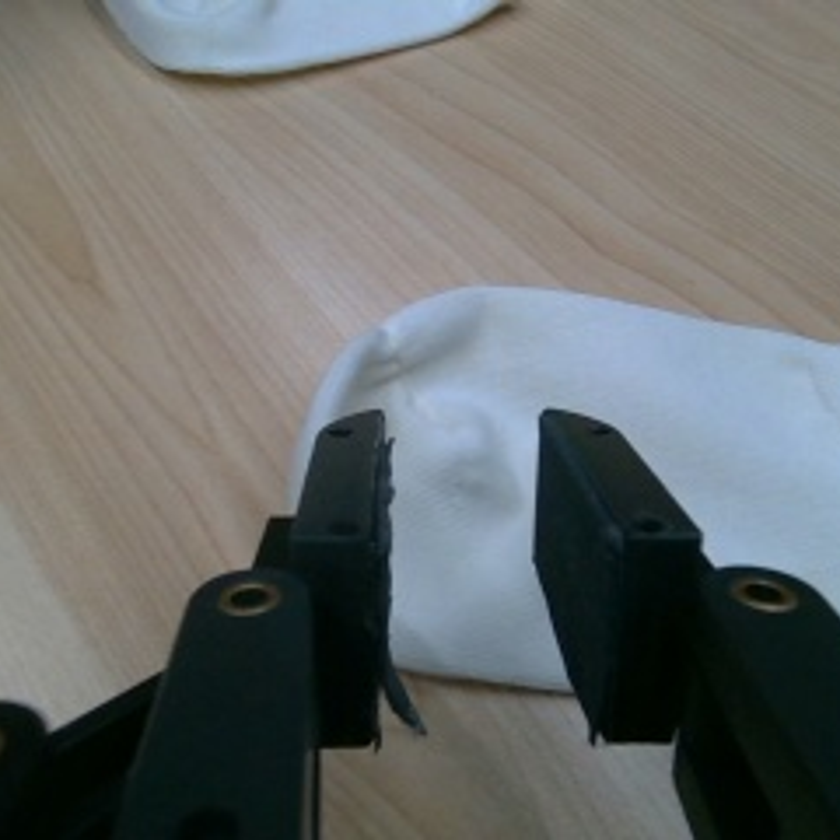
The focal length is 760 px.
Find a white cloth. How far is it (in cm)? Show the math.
Position in the image: (197, 36)
Opposite edges: (127, 38), (442, 38)
Span in pixels = 442 - 127 = 315 px
True span ≈ 9.4 cm
Distance = focal length × true span / span in pixels = 760 × 9.4 / 315 = 22.7 cm
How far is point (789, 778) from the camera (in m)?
0.053
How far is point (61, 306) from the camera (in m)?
0.168
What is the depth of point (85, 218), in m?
0.182
